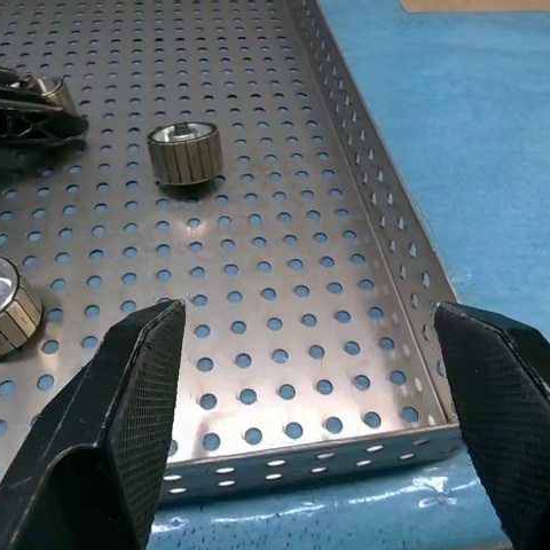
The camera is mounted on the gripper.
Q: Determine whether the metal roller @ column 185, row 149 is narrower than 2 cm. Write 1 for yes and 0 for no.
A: 0
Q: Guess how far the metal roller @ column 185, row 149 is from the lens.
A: It's 20.0 cm away.
